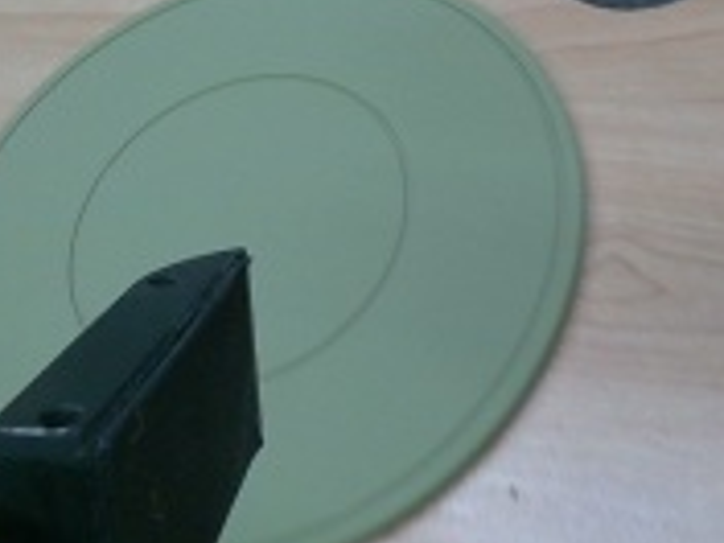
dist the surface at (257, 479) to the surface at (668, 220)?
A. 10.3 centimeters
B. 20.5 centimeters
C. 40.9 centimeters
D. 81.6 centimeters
A
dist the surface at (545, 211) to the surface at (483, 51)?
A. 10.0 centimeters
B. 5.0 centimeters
B
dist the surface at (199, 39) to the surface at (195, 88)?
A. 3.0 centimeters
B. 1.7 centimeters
B
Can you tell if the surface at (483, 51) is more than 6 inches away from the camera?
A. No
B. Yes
B
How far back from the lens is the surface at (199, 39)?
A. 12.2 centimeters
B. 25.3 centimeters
B
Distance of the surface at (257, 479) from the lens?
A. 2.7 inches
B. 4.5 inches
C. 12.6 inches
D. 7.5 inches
D
